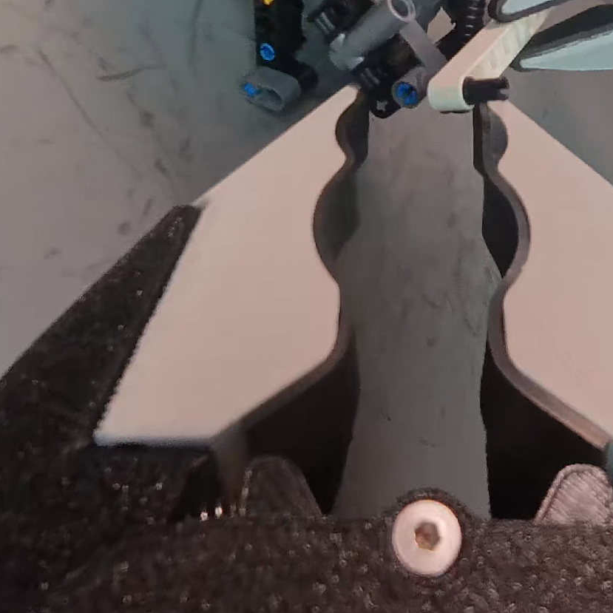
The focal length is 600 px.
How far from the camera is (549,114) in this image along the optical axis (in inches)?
9.96

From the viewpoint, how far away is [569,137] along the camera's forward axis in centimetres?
25.9

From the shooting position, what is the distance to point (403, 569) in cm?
5.7

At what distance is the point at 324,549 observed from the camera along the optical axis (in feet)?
0.191

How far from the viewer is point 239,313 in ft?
0.273

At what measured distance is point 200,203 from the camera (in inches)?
4.08

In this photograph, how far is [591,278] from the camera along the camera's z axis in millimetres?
79

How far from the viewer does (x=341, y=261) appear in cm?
17.6

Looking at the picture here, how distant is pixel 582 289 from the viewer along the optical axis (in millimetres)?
78
